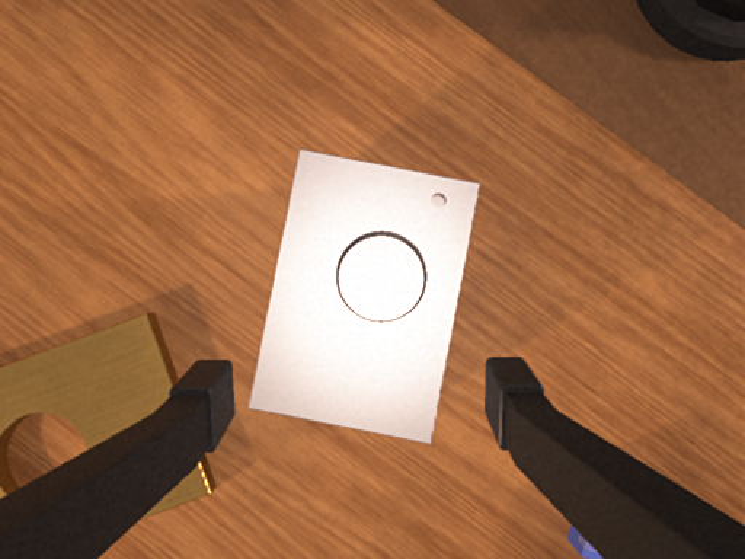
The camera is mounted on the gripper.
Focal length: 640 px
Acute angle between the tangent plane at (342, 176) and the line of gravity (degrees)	90
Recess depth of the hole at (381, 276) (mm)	24
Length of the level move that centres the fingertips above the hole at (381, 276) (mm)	28
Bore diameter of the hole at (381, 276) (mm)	33
